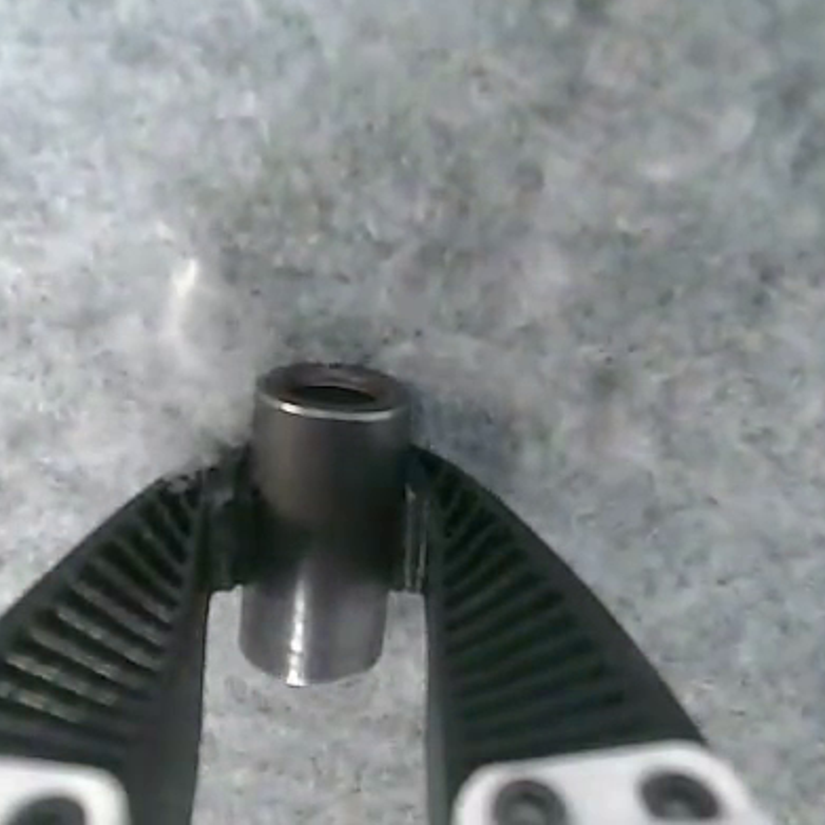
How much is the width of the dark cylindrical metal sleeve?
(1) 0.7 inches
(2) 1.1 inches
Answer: (1) 0.7 inches
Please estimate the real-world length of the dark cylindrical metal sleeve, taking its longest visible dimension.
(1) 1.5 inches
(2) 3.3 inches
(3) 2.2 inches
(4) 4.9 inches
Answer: (1) 1.5 inches
